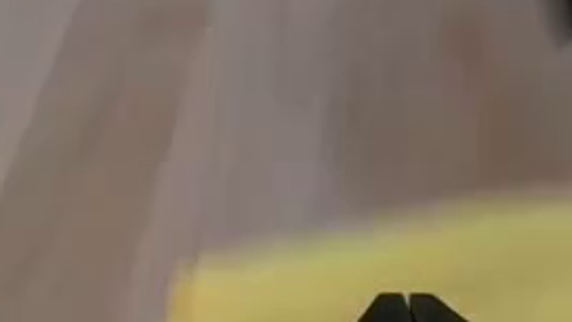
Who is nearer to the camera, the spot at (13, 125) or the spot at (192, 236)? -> the spot at (192, 236)
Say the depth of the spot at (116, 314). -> 0.180 m
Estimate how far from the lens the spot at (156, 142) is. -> 0.210 m
